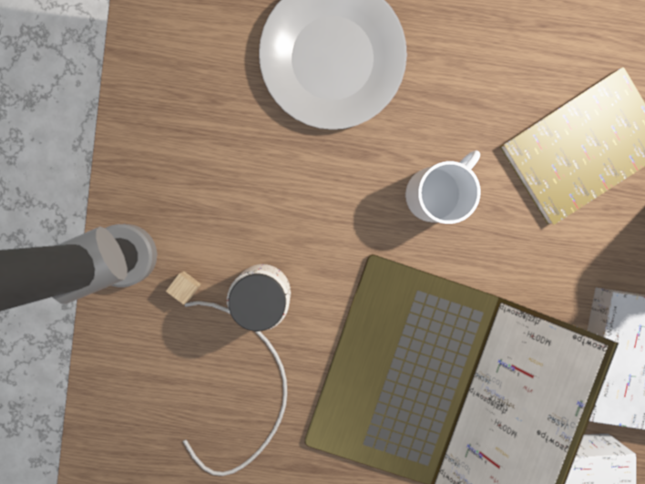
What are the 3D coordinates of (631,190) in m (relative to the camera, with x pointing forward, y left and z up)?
(0.878, -0.490, 0.081)

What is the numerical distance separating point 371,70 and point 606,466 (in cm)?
69.5

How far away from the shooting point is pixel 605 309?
848 mm

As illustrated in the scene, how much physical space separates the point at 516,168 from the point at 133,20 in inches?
24.95

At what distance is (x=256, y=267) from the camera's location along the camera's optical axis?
0.815m

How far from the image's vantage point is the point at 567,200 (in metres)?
0.855

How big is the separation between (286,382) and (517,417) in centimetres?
34.8

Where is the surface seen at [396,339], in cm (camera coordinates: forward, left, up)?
(86.7, -11.8, -15.5)

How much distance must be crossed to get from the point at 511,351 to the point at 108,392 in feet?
2.074

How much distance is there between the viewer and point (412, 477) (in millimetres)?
881

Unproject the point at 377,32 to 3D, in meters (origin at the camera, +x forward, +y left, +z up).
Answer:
(0.840, -0.084, 0.320)

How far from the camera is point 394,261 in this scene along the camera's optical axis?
872mm

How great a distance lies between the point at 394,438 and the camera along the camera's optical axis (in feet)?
2.873

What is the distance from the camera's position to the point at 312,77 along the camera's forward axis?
0.846 meters

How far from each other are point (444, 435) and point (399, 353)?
0.503 feet

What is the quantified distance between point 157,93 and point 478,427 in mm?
711

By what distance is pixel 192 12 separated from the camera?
2.749ft

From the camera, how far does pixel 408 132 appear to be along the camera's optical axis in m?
0.860
